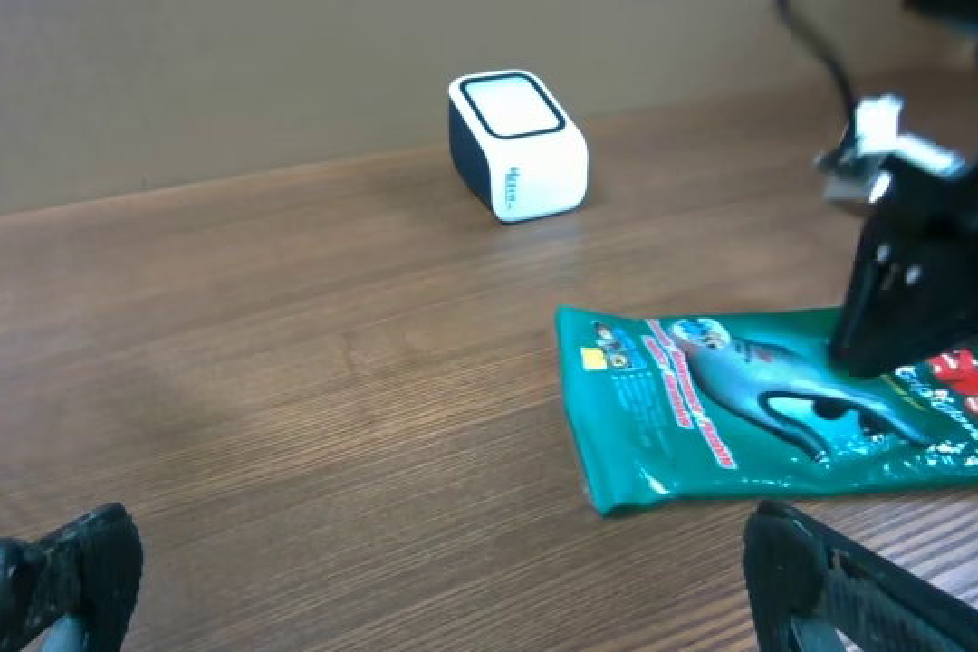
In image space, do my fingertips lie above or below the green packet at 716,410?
below
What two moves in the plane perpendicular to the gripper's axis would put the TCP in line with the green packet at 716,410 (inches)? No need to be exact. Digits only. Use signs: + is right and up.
(6, -4)
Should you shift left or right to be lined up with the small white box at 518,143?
right
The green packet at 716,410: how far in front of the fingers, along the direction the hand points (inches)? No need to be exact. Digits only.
7
